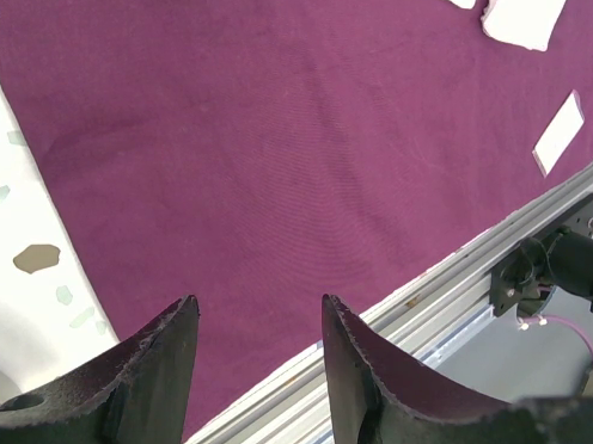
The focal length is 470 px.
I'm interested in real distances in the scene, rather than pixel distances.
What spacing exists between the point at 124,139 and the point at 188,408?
17.3cm

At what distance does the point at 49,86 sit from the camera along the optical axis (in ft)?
0.595

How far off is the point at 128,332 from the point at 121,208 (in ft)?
0.230

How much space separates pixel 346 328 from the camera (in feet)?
0.360

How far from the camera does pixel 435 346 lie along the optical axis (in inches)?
18.52

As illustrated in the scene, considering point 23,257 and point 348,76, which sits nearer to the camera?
point 23,257

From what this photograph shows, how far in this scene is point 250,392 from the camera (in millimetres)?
329

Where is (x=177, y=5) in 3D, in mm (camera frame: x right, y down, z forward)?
(-51, -94, 199)

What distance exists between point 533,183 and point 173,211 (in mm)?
369

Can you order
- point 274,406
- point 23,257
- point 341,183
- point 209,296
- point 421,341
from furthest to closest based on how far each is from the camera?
point 421,341 > point 274,406 > point 341,183 > point 209,296 > point 23,257

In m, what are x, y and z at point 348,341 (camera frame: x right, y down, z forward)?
(0.011, 0.026, 0.102)

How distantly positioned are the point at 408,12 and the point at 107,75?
7.19 inches

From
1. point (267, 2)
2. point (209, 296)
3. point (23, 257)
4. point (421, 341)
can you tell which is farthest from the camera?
point (421, 341)

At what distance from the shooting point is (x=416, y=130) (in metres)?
0.325

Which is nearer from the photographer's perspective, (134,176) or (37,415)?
(37,415)

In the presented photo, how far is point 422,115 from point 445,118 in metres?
0.027

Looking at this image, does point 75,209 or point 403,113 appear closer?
point 75,209

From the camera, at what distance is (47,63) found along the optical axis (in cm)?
17.8

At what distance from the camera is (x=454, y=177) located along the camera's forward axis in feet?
1.222

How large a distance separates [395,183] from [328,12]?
0.131 m

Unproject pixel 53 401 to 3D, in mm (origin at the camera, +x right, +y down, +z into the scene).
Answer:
(-37, 27, 69)

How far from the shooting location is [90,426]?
0.060 meters

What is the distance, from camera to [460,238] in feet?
1.352
